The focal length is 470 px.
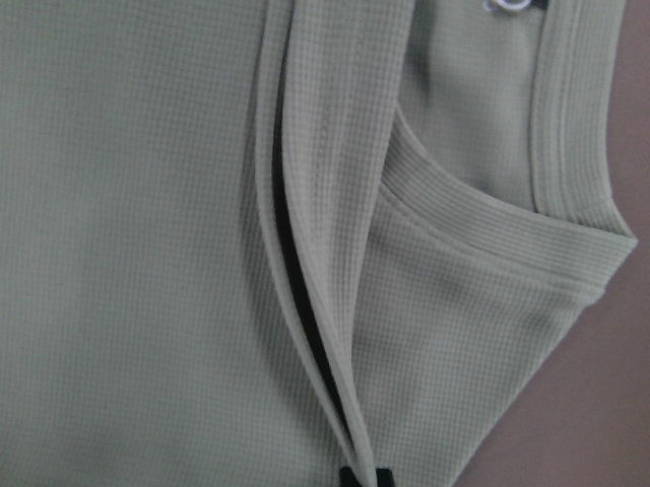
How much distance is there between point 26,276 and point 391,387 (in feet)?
0.446

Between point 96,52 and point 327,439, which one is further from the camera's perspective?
point 327,439

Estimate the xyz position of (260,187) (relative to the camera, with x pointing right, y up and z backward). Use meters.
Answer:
(-0.022, 0.018, -0.156)

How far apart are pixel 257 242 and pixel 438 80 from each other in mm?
82

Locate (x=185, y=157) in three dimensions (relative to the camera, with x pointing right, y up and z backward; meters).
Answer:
(-0.047, 0.028, -0.158)

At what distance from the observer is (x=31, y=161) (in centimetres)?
15.8

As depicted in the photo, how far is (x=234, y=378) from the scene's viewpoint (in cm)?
17.1

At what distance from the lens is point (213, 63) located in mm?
153

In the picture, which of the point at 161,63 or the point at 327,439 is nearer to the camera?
the point at 161,63

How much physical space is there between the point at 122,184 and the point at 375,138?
86mm

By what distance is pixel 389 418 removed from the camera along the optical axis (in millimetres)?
176

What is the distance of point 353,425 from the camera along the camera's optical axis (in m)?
0.153

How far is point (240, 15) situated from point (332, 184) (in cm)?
6.1

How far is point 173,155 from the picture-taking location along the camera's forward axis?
15.7cm

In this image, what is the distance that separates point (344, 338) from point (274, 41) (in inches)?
3.92

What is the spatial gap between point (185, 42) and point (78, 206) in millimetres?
65

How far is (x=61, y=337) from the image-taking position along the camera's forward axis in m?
0.168

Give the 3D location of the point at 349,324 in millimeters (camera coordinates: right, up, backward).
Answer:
(8, -28, -158)

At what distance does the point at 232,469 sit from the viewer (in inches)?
6.89

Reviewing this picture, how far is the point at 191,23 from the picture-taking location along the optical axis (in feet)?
0.496
